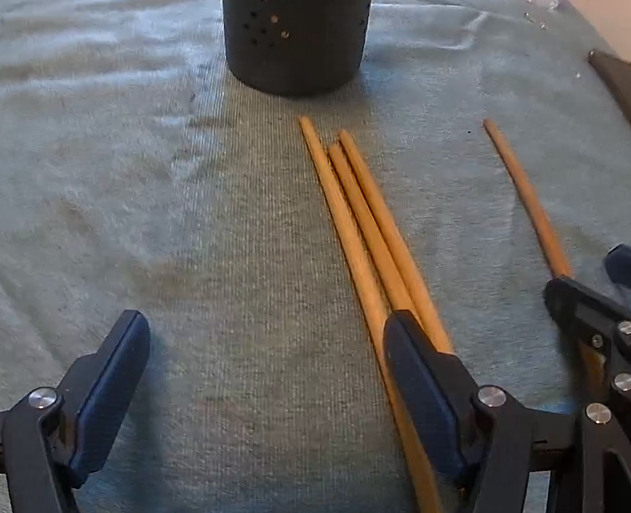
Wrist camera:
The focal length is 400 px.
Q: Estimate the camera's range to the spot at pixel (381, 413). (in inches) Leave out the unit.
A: 4.8
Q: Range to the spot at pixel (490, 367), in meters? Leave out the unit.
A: 0.134
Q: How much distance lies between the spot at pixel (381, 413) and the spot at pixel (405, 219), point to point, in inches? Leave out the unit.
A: 3.0
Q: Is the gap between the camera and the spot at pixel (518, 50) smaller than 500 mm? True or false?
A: True
